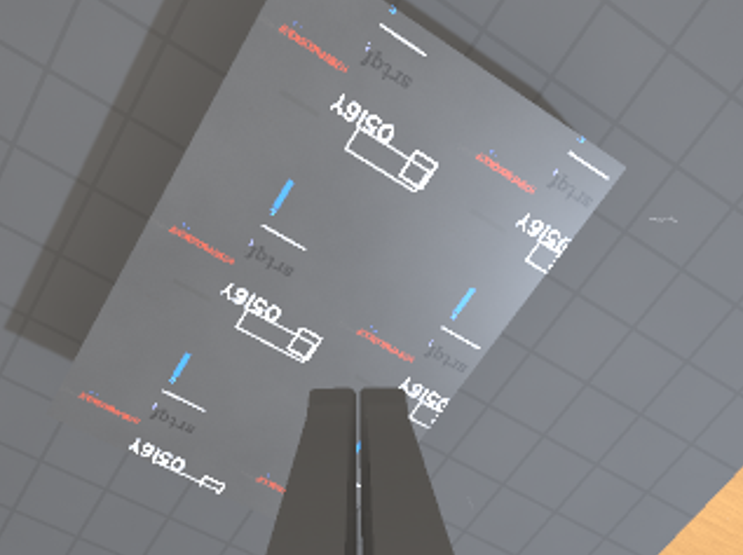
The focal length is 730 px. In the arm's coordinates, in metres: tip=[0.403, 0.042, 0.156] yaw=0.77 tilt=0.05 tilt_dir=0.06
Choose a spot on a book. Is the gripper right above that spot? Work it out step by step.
Book: at (326, 242)
Going straight down, the gripper lands at: (342, 225)
Offset right in the image ≈ -0.006 m
Offset up in the image ≈ -0.006 m
Image right, in the arm's axes = (cos(yaw), sin(yaw)) = (cos(0.77), sin(0.77)) = (0.718, 0.696)
Image up, in the arm's axes = (-sin(yaw), cos(yaw)) = (-0.696, 0.718)
Move = offset right × image right + offset up × image up = -0.006 × (0.718, 0.696) + (-0.006) × (-0.696, 0.718) = (0.000, -0.008) m
Target = tip + move = (0.403, 0.042) + (0.000, -0.008) = (0.403, 0.034) m
Distance to move = √(0.000² + (-0.008)²) = 0.008 m
Lined up (within 0.02 m)? 0.008 < 0.02, so yes
